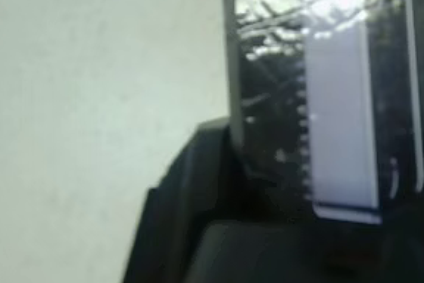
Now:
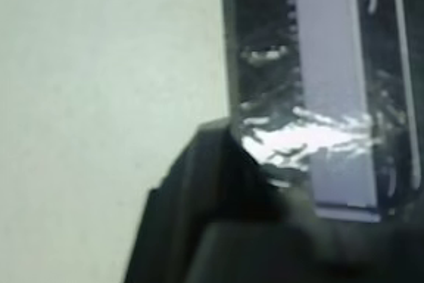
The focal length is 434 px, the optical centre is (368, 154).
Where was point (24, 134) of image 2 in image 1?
[62, 26]
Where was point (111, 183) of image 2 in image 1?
[121, 72]
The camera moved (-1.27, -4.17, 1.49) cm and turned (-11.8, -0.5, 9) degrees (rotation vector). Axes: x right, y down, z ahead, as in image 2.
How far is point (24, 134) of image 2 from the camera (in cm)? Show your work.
In image 1: (62, 26)
Lens distortion: small
Corrected for the turn = (62, 26) rotated by (11.8, 0.5, -9) degrees = (20, -22)
Disparity in y = -22 − 134 = -156 px
Pixels from centre = -22 − 154 = -176 px
Depth = (focal length × move down − pixels from centre × move ahead) / disparity = (434 × (-4.17) − (-176) × 1.49) / (-156) = (-1809.78 − (-262.24)) / (-156) = -1547.54 / (-156) = 9.9 cm
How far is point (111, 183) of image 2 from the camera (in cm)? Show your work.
In image 1: (121, 72)
Lens distortion: small
Corrected for the turn = (121, 72) rotated by (11.8, 0.5, -9) degrees = (96, 18)
Disparity in y = 18 − 183 = -165 px
Pixels from centre = 18 − 154 = -136 px
Depth = (focal length × move down − pixels from centre × move ahead) / disparity = (434 × (-4.17) − (-136) × 1.49) / (-165) = (-1809.78 − (-202.64)) / (-165) = -1607.14 / (-165) = 9.7 cm
